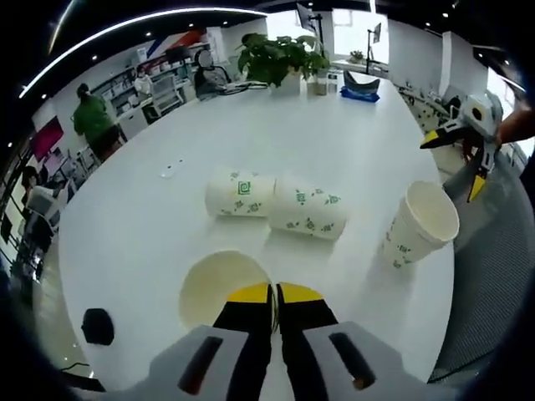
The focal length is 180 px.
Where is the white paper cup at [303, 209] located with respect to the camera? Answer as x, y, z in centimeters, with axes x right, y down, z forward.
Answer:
(3.4, 1.0, 18.6)
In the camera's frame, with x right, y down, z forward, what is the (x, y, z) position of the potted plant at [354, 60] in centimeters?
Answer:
(179.1, -302.8, 262.6)
